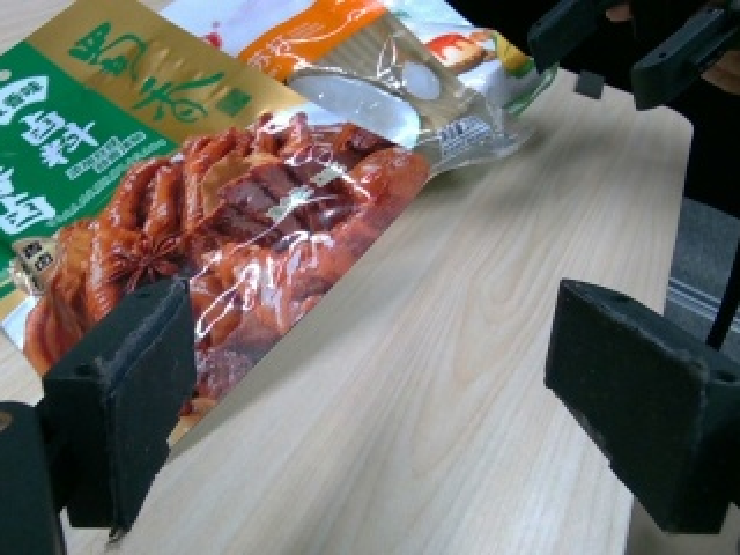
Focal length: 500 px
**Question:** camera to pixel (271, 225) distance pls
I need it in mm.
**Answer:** 194 mm.

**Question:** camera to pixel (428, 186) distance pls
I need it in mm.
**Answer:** 288 mm.

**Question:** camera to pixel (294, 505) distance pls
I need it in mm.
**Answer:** 157 mm.

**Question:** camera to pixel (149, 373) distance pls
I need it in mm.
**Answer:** 73 mm.

